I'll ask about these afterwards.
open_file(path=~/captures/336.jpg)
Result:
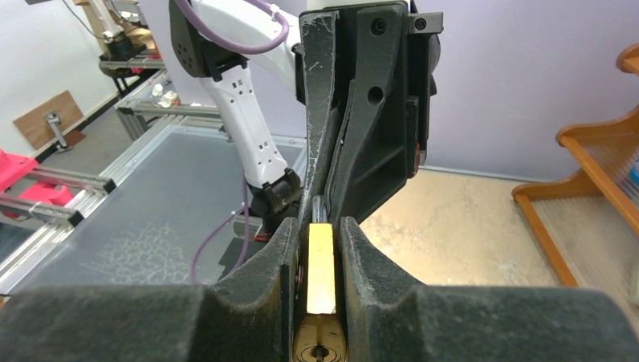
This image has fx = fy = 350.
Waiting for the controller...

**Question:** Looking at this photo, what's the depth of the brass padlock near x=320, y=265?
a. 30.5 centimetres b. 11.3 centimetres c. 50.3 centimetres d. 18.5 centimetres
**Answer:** b

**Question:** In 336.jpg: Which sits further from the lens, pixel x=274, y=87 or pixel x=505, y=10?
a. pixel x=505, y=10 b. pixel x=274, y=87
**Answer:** b

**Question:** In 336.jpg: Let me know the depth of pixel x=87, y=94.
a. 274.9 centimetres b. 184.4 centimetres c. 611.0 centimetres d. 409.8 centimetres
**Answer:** a

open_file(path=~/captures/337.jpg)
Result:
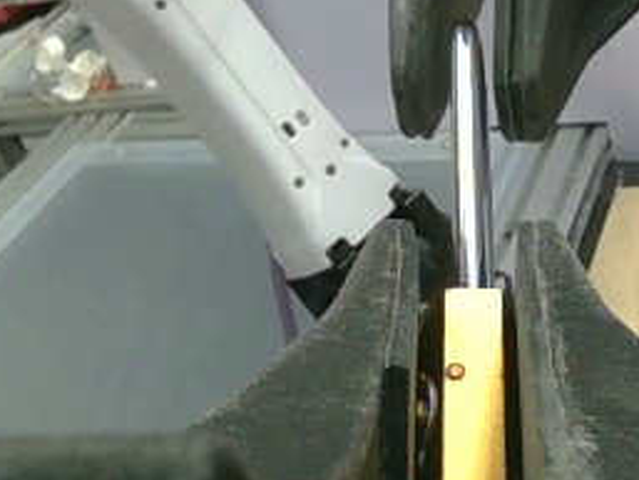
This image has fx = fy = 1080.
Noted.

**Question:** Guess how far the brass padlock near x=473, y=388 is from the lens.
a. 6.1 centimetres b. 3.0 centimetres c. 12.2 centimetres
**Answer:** c

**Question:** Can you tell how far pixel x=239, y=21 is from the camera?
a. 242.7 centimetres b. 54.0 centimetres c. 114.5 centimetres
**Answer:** b

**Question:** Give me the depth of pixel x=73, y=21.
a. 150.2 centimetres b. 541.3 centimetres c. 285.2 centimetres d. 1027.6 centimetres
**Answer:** a

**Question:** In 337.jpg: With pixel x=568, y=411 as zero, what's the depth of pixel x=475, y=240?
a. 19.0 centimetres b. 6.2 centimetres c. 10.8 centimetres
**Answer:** b

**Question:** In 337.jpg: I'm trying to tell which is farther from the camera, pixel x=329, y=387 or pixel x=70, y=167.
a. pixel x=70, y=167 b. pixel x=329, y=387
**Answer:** a

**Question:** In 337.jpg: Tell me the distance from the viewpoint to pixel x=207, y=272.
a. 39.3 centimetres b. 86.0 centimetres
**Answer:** b

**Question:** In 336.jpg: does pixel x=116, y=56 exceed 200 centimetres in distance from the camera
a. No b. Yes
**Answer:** a

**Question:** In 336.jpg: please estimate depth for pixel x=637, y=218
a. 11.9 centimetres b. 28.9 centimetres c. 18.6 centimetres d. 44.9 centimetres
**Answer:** d

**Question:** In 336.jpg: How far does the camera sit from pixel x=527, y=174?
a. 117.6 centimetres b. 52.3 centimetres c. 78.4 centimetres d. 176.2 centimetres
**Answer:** c

